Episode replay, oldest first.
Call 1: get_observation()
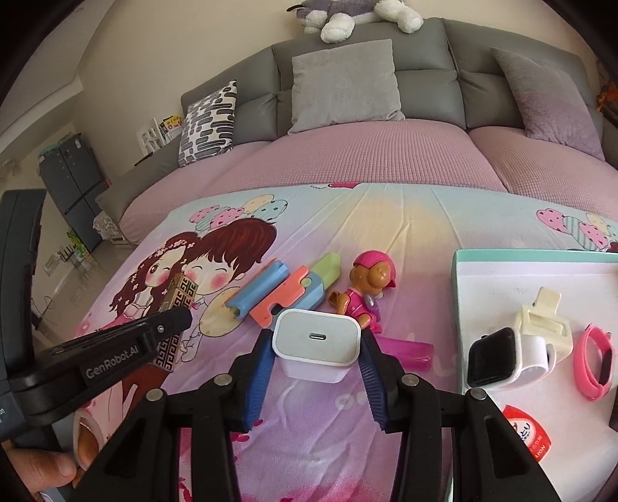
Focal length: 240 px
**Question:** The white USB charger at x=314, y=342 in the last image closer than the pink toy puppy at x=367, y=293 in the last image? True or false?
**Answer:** true

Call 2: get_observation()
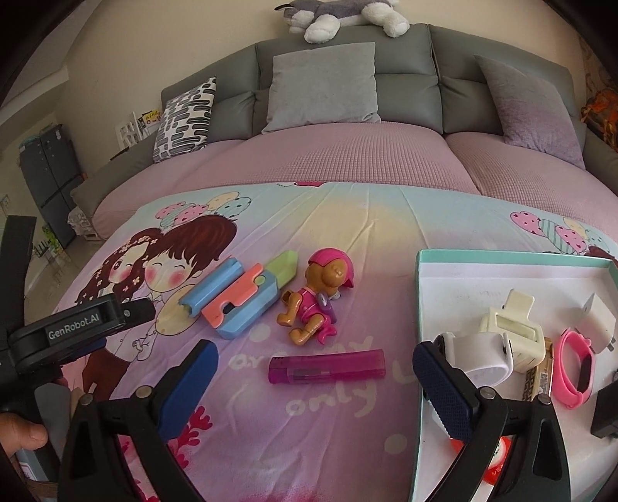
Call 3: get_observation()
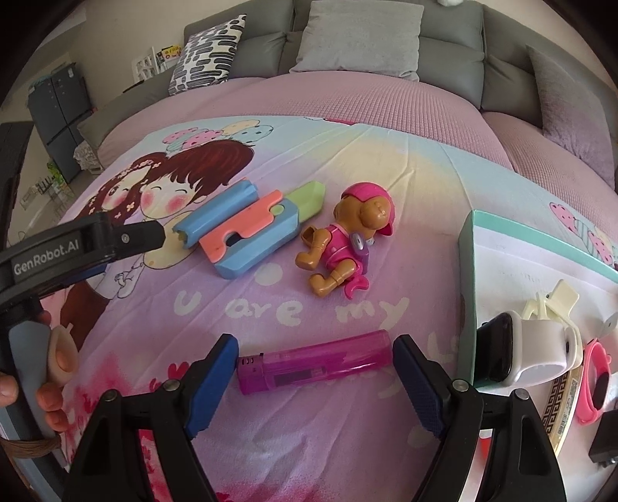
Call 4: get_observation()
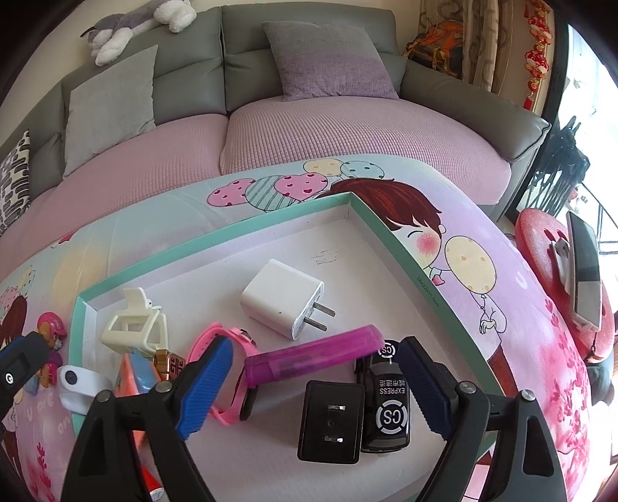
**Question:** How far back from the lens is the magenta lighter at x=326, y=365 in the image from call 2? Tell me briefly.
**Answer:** About 15.1 cm.

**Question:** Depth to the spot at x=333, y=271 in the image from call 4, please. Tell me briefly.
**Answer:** Depth: 19.2 cm.

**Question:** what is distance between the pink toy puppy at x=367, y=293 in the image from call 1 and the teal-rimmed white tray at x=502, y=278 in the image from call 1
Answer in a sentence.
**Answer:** They're about 13.3 cm apart.

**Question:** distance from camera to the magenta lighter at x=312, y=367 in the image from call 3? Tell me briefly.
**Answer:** 10.7 cm from the camera.

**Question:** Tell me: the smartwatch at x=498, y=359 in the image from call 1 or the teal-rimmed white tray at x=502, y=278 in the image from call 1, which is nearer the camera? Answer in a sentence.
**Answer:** It's the smartwatch.

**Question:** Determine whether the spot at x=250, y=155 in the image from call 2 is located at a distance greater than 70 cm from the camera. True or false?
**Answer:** false

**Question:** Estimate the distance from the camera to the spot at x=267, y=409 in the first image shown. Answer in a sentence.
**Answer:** I'd say 15.8 cm.

